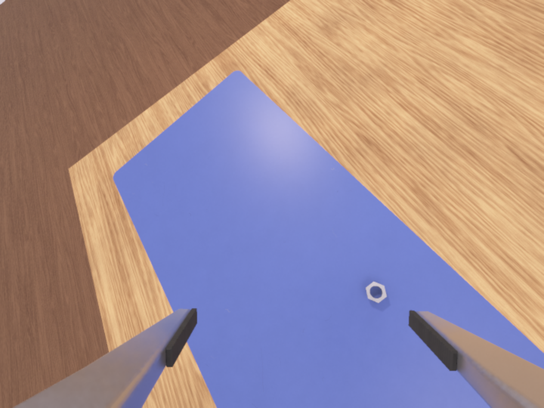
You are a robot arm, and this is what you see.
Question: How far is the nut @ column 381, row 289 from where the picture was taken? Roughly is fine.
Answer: about 19cm

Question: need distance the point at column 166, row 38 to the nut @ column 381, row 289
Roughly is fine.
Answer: about 212cm

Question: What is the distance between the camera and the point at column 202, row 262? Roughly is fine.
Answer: about 25cm

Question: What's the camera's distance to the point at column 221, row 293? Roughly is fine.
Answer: about 23cm

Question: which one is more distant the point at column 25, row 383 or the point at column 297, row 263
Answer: the point at column 25, row 383

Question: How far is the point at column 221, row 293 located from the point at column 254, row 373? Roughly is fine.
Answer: about 7cm

